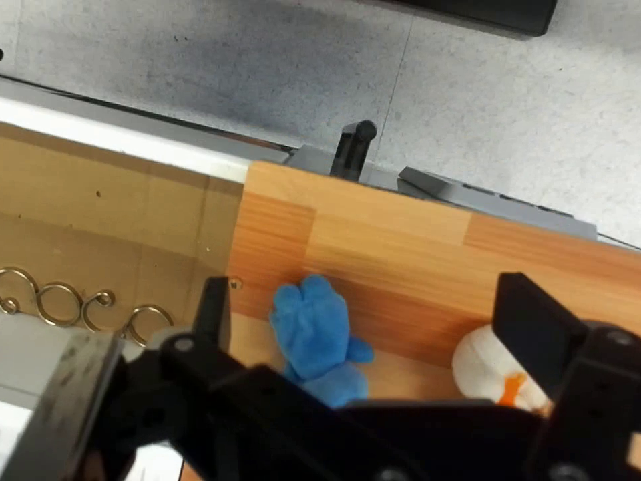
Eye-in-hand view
**Distance of the spot at (129, 334) relative to the basin seen at (54, 194)? Round it.**
About 12 cm, straight-line.

**How far is the spot at (97, 310) located from the spot at (166, 266)? Round it.**
About 7 cm, straight-line.

**what depth is the basin seen at (54, 194) at
Round it.**
Looks like 33 cm.

**Give the depth of the spot at (107, 165) relative to the camera. Round it.**
32 cm.

**From where this photo was taken, how far away is the spot at (45, 52)? Round it.**
Close to 79 cm.

**Between the spot at (97, 310) and the spot at (620, 56), which is at greater depth?**
I'd go with the spot at (620, 56).

**In this picture, how far from the camera is the spot at (129, 334)? Round it.**
36 cm, roughly.

